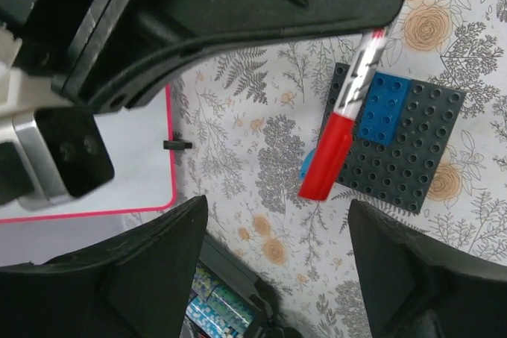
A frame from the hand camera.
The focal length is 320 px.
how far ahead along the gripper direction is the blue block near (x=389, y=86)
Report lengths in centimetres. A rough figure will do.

17 centimetres

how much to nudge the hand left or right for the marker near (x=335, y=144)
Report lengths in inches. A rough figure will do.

1 inch right

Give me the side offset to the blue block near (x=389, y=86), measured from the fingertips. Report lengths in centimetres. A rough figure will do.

10 centimetres right

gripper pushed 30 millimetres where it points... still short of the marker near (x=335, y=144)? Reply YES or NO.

NO

